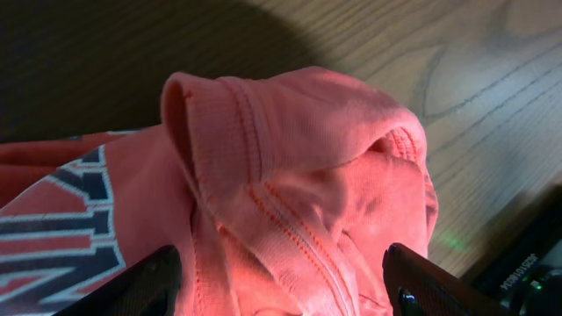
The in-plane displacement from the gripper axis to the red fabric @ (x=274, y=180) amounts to 0.2 centimeters to the left and 2.2 centimeters up.
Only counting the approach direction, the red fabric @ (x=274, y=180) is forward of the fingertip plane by 1.5 centimeters.
